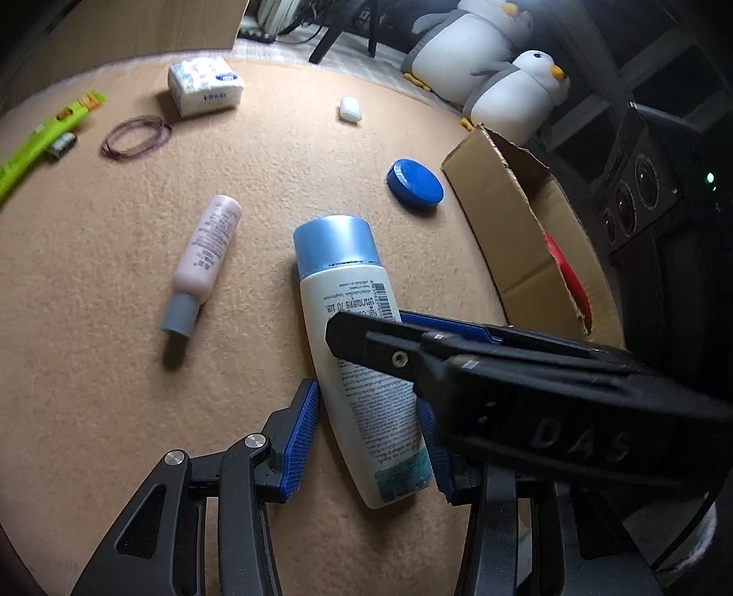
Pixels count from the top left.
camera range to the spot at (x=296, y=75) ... 8.9 in
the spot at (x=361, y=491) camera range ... 4.4 in
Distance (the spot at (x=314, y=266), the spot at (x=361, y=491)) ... 4.2 in
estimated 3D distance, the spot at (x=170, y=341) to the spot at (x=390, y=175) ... 7.6 in
